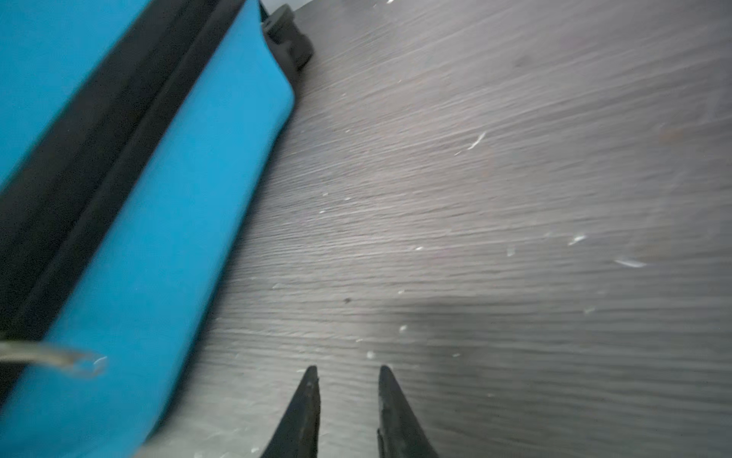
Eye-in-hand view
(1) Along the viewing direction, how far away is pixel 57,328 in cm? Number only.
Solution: 11.7
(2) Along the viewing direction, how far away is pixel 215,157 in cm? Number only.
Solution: 18.1
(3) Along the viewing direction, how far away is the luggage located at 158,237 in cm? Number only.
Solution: 15.2
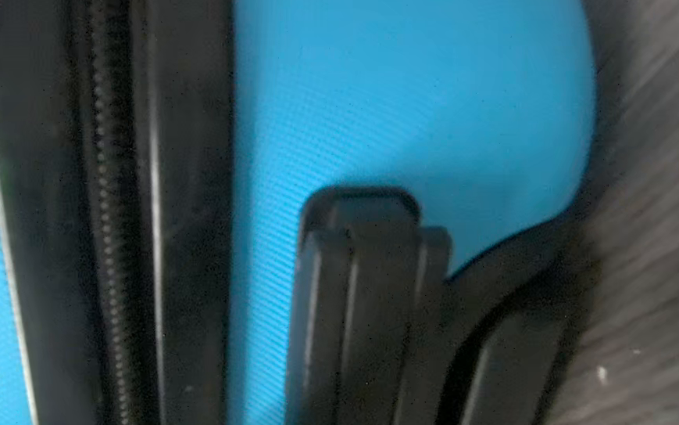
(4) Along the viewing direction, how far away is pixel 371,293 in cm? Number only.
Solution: 8.1
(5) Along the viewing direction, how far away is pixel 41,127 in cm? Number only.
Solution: 7.0
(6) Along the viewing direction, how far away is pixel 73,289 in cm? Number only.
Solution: 7.7
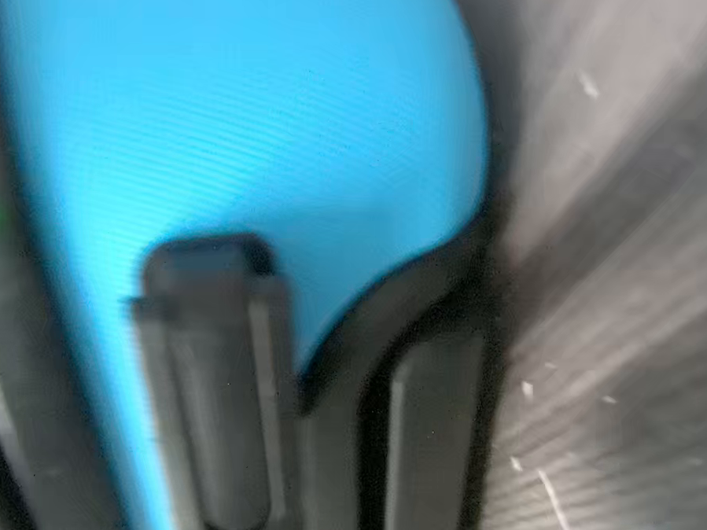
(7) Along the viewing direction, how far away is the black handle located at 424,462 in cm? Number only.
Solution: 11.1
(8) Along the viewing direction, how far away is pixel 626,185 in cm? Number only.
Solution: 8.4
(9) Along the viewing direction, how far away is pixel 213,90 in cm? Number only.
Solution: 7.8
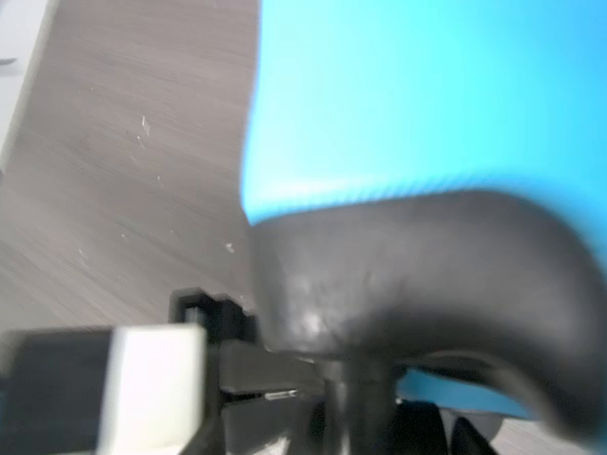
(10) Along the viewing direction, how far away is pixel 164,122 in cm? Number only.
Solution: 40.9
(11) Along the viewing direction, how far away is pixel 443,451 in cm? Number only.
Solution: 7.0
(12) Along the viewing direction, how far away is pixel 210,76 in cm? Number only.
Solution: 38.4
